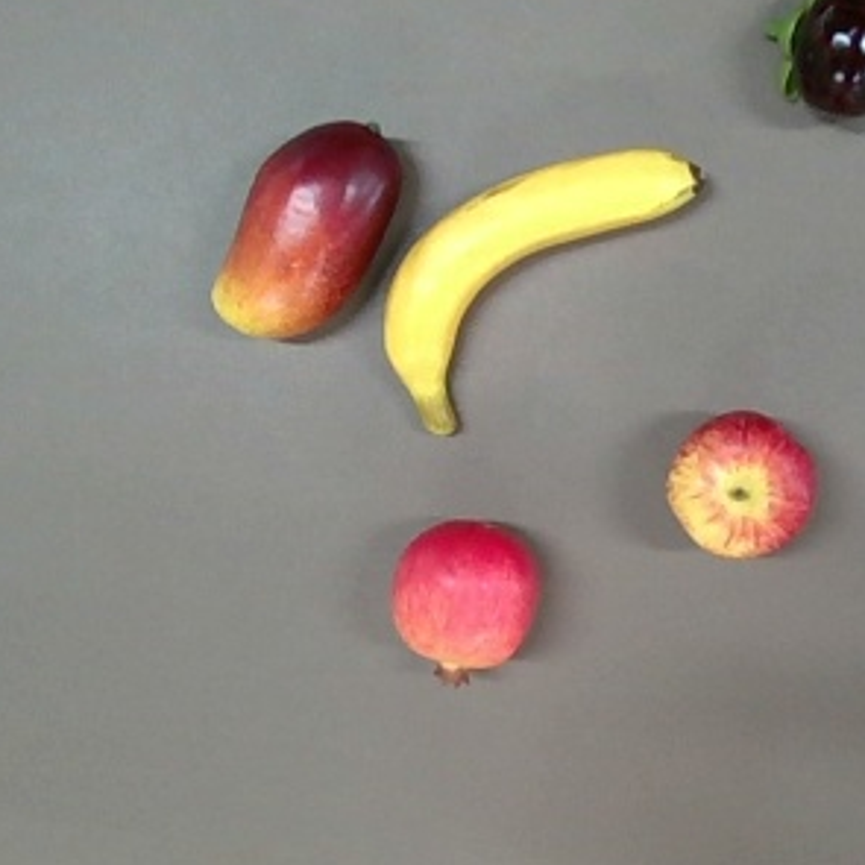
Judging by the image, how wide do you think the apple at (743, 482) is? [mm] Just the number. 73
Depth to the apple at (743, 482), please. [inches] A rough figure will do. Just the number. 22
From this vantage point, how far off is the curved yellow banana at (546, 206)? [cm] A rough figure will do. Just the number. 56
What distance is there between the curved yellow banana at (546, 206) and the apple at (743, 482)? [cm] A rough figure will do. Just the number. 17
